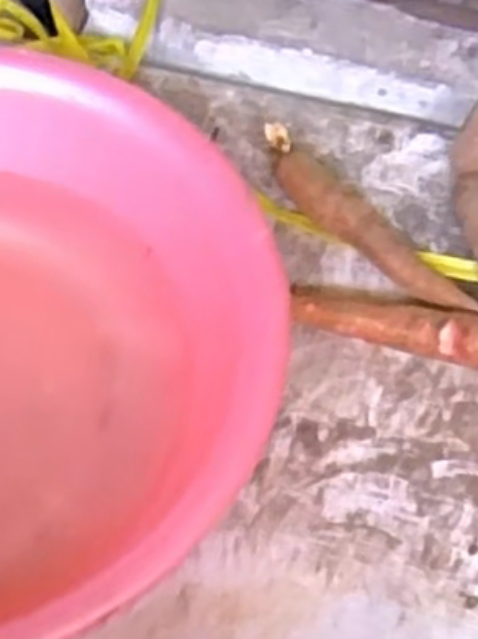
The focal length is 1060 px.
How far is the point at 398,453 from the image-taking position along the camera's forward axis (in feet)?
2.160

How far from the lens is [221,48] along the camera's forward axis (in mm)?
865

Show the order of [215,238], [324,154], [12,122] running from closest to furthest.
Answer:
[215,238], [12,122], [324,154]

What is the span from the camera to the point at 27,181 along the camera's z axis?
70.7 centimetres

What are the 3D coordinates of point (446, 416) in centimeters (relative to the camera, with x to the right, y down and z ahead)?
(12.8, 6.2, 67.4)

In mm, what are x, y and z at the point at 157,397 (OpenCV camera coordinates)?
(-49, 47, 632)

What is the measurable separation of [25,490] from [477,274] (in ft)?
1.105

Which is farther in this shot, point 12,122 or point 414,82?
point 414,82

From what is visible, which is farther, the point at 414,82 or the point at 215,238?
the point at 414,82

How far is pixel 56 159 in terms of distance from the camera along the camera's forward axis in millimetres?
700

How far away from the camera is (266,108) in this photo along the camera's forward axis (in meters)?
0.823

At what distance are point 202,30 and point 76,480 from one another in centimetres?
41.2

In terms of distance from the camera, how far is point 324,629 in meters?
0.588

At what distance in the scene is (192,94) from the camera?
830 mm

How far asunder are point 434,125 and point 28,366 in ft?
1.196

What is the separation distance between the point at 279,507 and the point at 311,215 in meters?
0.216

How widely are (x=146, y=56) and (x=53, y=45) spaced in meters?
0.076

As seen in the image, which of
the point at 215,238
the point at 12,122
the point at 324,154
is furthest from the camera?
the point at 324,154

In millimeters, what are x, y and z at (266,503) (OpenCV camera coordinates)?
(16, 111, 633)

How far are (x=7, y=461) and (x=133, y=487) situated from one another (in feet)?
0.284

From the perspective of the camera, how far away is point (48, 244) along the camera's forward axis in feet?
2.311

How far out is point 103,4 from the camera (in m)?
0.880
